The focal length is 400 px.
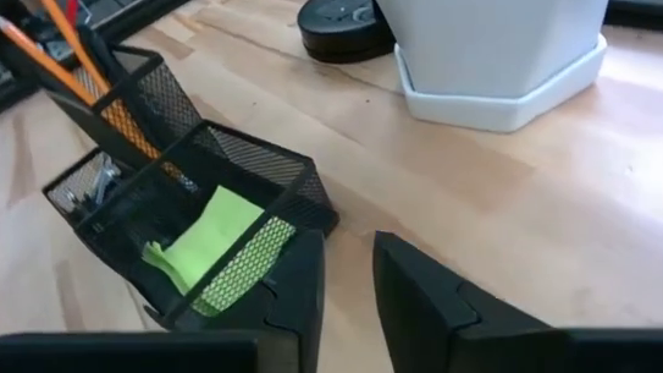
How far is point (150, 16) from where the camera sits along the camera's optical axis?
24.38 inches

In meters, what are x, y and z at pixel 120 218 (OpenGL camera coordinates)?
(-0.128, -0.019, -0.235)

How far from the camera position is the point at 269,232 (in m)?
0.193

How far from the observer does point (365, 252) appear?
0.711ft

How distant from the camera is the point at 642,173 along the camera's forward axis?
200 millimetres

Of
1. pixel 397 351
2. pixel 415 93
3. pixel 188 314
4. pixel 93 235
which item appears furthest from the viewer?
pixel 415 93

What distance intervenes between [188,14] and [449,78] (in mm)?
501

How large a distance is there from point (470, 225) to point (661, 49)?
175 millimetres

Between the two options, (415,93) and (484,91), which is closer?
(484,91)

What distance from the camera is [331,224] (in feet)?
0.753

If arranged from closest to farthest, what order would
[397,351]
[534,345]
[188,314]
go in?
1. [534,345]
2. [397,351]
3. [188,314]

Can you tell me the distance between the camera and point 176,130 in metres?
0.254

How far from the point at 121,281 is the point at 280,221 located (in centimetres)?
13.6

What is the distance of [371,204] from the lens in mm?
238

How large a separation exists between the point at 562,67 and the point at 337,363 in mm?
200

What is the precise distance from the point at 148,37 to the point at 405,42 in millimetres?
491

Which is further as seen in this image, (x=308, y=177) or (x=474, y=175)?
(x=474, y=175)

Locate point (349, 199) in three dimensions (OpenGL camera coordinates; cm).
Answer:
(1.1, -0.8, -24.6)

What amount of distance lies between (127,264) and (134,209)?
0.034 m

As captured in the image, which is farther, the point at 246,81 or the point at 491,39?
the point at 246,81

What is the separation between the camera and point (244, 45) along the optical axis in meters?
0.448

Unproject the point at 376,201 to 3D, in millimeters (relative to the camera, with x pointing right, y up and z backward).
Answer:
(27, -9, -239)

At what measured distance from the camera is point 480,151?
241mm
